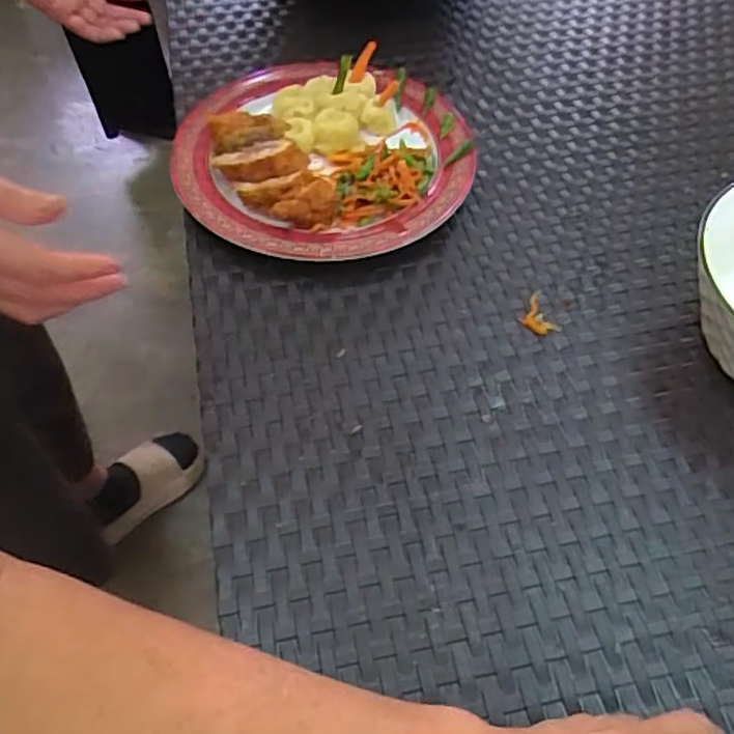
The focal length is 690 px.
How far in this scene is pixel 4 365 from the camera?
715 millimetres

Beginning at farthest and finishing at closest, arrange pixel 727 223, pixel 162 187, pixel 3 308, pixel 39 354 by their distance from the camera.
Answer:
pixel 162 187 → pixel 39 354 → pixel 727 223 → pixel 3 308

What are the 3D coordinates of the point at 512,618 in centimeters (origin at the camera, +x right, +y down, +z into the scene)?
(8.1, 14.0, 38.4)

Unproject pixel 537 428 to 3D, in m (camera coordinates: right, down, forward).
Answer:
(0.113, 0.041, 0.455)

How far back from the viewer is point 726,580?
397 mm

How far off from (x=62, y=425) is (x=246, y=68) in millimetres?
513

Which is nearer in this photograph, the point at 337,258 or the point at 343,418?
the point at 343,418

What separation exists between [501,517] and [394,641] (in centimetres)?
9.8

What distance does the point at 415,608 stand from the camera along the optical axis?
0.39 meters

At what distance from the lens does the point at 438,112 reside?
2.059ft

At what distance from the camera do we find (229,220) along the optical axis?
0.52m

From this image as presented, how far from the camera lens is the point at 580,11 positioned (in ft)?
1.37

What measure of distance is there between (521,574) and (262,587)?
0.15 m

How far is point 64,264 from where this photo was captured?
0.36m

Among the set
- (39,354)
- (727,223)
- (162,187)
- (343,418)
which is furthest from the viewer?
(162,187)

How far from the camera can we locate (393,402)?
0.47m

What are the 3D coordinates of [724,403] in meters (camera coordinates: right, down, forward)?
(0.243, 0.025, 0.468)

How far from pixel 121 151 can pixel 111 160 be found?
0.147ft

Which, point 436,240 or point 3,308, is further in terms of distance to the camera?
point 436,240

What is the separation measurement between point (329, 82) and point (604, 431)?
384 mm

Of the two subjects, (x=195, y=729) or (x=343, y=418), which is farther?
(x=343, y=418)

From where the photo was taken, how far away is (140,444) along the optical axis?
3.831 feet

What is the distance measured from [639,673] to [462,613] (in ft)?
0.32
